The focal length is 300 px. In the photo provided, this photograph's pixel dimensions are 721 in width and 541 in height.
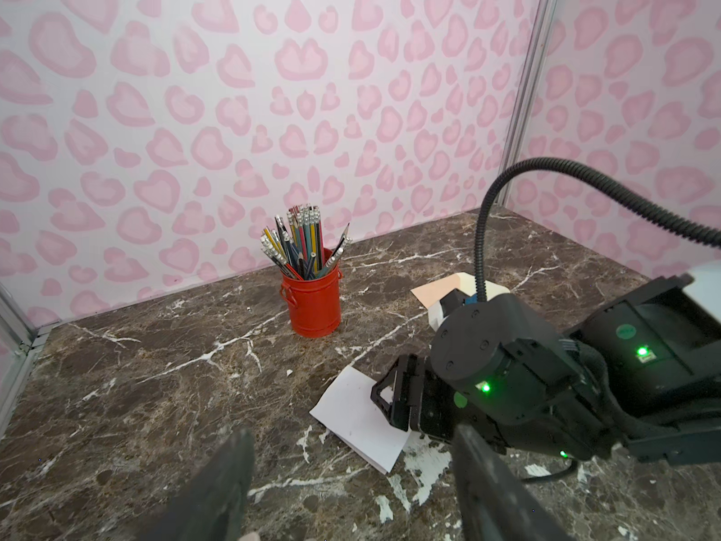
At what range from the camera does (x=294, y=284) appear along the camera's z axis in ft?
1.510

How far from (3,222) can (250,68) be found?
470mm

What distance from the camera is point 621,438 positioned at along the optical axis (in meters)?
0.185

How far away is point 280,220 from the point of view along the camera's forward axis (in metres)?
0.470

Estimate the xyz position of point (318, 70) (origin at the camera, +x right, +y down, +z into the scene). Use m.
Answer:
(-0.083, -0.363, 0.587)

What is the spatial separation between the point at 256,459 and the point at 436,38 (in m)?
0.805

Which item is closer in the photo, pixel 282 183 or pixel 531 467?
pixel 531 467

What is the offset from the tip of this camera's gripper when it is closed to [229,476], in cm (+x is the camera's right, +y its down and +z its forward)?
(-2.9, -0.3, -1.9)

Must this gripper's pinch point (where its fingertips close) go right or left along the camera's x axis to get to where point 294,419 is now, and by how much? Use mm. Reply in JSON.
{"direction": "left", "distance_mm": 86}

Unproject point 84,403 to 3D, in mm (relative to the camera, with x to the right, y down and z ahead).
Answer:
(-394, 178, 420)

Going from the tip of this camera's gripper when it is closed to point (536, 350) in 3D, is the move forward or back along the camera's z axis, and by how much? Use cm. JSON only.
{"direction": "forward", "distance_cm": 8.3}

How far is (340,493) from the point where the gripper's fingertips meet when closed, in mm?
304

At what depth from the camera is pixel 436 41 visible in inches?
26.25

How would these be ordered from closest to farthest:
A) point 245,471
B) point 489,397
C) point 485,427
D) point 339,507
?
point 245,471
point 489,397
point 485,427
point 339,507

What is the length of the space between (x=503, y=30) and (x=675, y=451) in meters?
0.853

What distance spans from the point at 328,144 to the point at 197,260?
0.368m

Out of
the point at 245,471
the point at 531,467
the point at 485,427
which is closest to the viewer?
the point at 245,471

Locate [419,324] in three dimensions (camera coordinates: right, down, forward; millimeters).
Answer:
(104, 90, 542)

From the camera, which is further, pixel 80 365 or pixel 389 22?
pixel 389 22

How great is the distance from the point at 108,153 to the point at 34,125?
0.091m

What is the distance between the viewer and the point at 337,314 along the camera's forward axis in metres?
0.523

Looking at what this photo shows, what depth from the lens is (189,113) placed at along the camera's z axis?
1.715 ft

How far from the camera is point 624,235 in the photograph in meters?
0.721

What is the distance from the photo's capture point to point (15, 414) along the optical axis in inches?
16.04

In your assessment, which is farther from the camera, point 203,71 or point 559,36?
point 559,36

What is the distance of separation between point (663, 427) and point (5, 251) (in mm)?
837

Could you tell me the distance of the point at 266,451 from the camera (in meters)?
0.372
